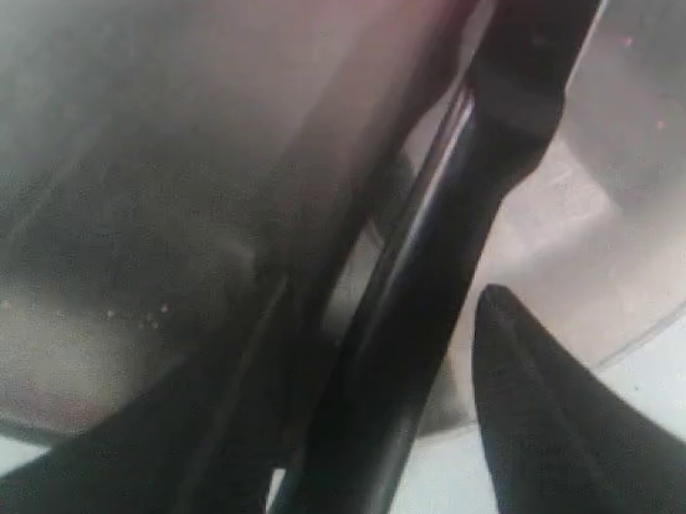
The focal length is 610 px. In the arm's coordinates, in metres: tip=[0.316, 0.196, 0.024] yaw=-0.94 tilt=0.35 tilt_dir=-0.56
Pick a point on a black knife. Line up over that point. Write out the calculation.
Black knife: at (497, 109)
Spot straight below the gripper: (404, 364)
Offset right in the image ≈ 0.013 m
Offset up in the image ≈ 0.050 m
Image right, in the arm's axes = (cos(yaw), sin(yaw)) = (cos(-0.94), sin(-0.94)) = (0.590, -0.808)
Image up, in the arm's axes = (-sin(yaw), cos(yaw)) = (0.808, 0.590)
Move = offset right · image right + offset up · image up = 0.013 · (0.590, -0.808) + 0.050 · (0.808, 0.590) = (0.048, 0.019) m
New position = tip + move = (0.316, 0.196) + (0.048, 0.019) = (0.364, 0.215) m
Distance to move = √(0.048² + 0.019²) = 0.052 m
Lined up before the move (within 0.02 m)? 0.052 ≥ 0.02, so no
